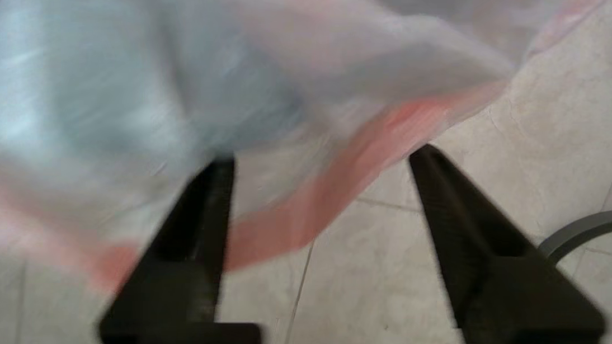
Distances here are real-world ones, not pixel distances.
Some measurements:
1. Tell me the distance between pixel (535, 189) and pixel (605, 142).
Estimated: 3.2 inches.
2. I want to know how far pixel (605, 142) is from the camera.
Around 14.7 inches.
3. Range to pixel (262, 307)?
Depth: 15.9 inches.
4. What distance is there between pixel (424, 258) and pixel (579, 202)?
I get 6.9 inches.
